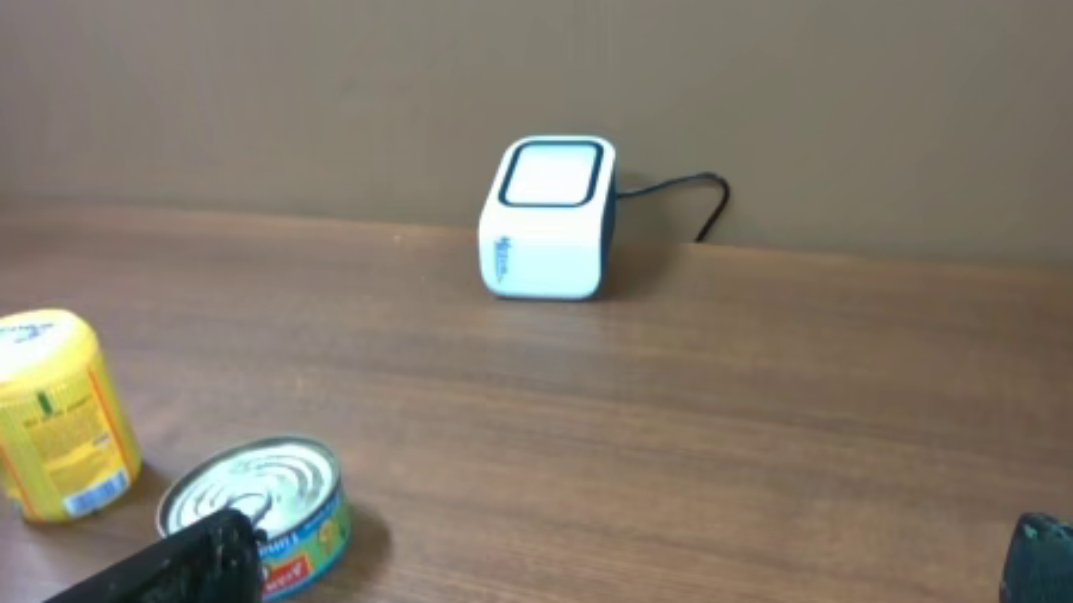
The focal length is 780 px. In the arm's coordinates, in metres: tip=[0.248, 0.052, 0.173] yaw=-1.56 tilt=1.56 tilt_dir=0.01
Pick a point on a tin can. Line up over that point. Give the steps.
Tin can: at (27, 375)
Going straight down, the gripper lands: below the image
Gap right in the image ≈ -0.269 m
Gap up in the image ≈ 0.211 m
Image right, in the arm's axes = (cos(yaw), sin(yaw)) = (cos(-1.56), sin(-1.56)) = (0.011, -1.000)
Image up, in the arm's axes = (-sin(yaw), cos(yaw)) = (1.000, 0.011)
Move = gap right * image right + gap up * image up = -0.269 * (0.011, -1.000) + 0.211 * (1.000, 0.011) = (0.208, 0.271) m
New position = tip + move = (0.248, 0.052) + (0.208, 0.271) = (0.456, 0.323) m
Distance to move = sqrt(0.208^2 + 0.271^2) = 0.342 m
Lined up before the move (within 0.02 m)? 0.342 >= 0.02, so no
